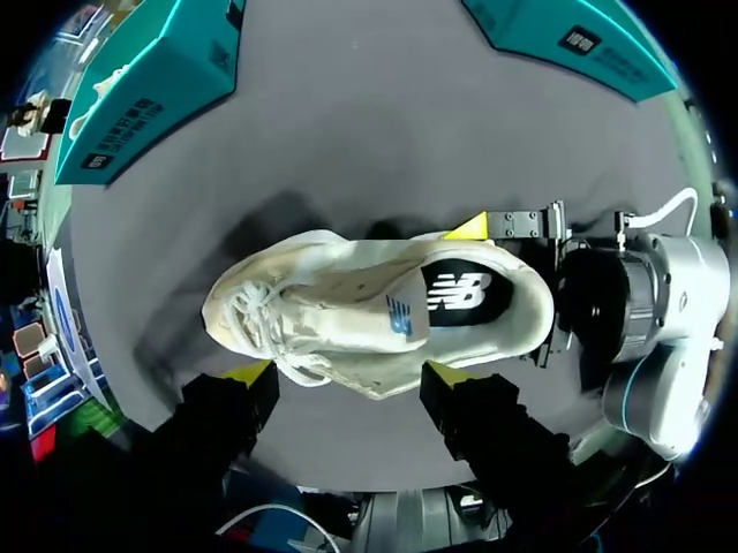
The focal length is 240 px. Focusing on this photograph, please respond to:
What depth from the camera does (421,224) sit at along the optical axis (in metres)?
0.214

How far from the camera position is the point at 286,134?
211 mm

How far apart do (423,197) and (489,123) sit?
0.112 m

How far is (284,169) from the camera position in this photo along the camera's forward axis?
0.717 ft

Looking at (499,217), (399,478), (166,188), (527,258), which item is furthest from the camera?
(399,478)

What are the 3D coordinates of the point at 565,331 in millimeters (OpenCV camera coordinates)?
(160, 43, 137)

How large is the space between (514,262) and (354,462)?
339 millimetres

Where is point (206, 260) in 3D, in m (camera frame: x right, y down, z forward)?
(-0.182, -0.017, 0.248)

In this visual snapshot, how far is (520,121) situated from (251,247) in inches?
12.56

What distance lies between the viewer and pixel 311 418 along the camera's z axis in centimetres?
27.2

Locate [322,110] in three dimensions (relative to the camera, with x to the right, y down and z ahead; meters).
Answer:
(-0.039, -0.167, 0.202)

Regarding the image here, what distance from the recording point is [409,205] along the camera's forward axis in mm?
212

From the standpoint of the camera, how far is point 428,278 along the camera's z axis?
180 mm

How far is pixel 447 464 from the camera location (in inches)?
10.53

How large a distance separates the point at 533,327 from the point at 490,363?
12.9 cm

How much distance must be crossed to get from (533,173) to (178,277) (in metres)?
0.439

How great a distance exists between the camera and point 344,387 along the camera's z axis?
0.256 meters

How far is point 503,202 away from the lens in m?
0.200

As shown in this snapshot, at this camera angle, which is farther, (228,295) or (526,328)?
(228,295)

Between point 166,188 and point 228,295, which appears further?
point 166,188

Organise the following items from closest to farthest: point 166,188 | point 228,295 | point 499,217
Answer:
point 499,217
point 228,295
point 166,188

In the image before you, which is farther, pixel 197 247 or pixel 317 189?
pixel 197 247

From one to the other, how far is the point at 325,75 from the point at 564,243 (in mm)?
275
